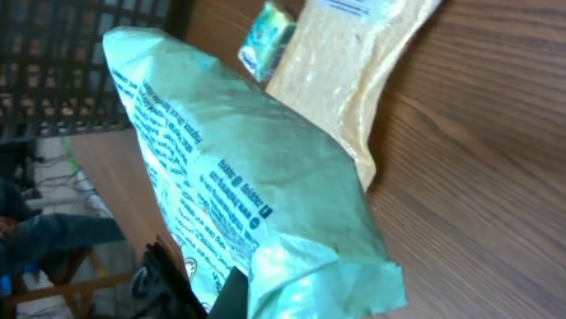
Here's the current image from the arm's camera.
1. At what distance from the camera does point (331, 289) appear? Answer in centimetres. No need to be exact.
Somewhere near 7 centimetres.
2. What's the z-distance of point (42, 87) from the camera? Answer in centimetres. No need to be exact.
It's roughly 48 centimetres from the lens.
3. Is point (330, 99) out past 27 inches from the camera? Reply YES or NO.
NO
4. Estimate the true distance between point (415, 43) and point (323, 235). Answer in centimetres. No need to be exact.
31 centimetres
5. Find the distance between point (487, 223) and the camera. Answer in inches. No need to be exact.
I'd say 12 inches.
